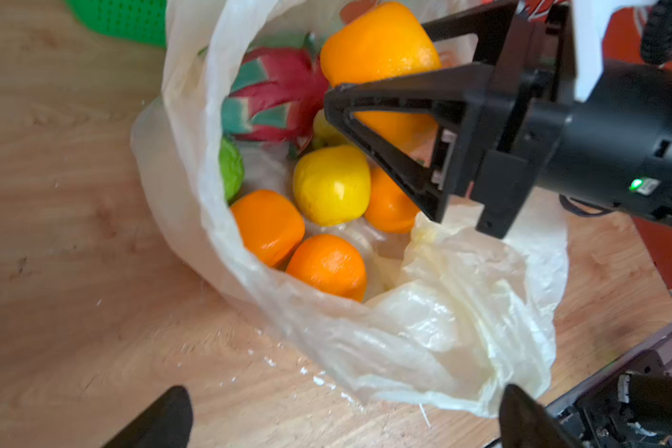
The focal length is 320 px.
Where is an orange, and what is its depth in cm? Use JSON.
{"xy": [327, 262], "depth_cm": 27.8}
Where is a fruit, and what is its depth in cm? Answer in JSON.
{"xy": [333, 171], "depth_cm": 29.0}
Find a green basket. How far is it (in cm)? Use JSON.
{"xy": [117, 0], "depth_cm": 27.1}
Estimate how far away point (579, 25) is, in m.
0.107
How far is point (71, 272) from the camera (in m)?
0.252
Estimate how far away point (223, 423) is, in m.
0.256
